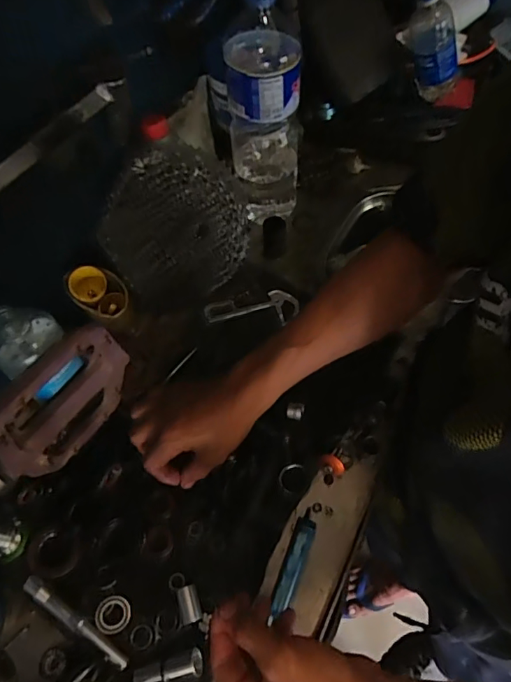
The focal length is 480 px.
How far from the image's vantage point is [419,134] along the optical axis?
73.7 cm

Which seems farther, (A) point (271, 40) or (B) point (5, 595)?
(A) point (271, 40)

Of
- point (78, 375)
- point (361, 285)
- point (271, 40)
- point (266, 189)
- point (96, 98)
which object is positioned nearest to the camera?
point (78, 375)

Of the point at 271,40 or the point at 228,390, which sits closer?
the point at 228,390

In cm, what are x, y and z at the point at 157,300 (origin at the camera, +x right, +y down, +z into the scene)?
(-12.5, -5.2, 62.6)

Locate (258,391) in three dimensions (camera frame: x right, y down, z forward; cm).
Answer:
(0.4, 4.9, 47.2)

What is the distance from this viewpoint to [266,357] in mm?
475

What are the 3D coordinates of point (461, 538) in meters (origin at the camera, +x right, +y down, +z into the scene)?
(0.152, 0.145, 0.348)

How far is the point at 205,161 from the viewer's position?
608 mm

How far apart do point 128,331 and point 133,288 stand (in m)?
0.063

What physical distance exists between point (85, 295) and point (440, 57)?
601mm

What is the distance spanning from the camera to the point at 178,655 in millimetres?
449

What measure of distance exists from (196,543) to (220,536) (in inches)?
1.01

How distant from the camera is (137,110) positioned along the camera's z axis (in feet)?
1.876

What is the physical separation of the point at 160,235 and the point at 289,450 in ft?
0.962

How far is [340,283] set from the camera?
44.8 cm

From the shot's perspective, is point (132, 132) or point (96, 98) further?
point (132, 132)

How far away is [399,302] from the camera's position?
45.3 centimetres

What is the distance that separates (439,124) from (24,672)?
2.835ft

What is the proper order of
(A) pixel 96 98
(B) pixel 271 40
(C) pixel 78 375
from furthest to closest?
(B) pixel 271 40 → (A) pixel 96 98 → (C) pixel 78 375

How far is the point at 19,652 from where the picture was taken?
47.5cm

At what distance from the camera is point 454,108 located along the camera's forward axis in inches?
29.34

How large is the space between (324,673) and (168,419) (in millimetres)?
250
